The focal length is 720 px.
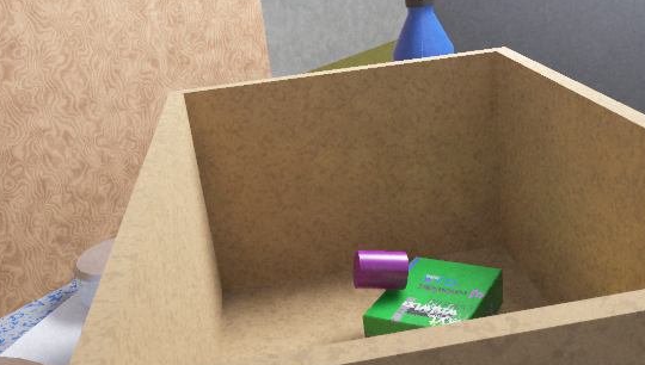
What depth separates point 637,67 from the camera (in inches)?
35.71

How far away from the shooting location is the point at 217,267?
58.8cm

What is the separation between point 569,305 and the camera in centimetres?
20.9

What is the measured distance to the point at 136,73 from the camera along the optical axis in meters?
0.869

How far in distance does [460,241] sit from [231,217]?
0.192 m

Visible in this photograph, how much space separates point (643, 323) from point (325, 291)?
38.4 centimetres

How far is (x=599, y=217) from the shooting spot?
0.413 m

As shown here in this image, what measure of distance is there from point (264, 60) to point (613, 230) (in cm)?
70.7

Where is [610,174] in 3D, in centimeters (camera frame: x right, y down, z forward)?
(15.9, -0.4, 39.0)

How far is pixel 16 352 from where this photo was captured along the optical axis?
0.552m

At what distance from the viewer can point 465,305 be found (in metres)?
0.474

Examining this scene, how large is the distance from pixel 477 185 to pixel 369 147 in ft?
0.320

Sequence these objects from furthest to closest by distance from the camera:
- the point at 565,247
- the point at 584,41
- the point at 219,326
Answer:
1. the point at 584,41
2. the point at 219,326
3. the point at 565,247

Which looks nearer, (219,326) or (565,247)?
(565,247)

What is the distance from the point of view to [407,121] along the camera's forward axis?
56.3 cm

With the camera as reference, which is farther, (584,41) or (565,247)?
(584,41)

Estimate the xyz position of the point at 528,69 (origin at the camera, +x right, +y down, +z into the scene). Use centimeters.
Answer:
(14.1, -7.7, 49.1)
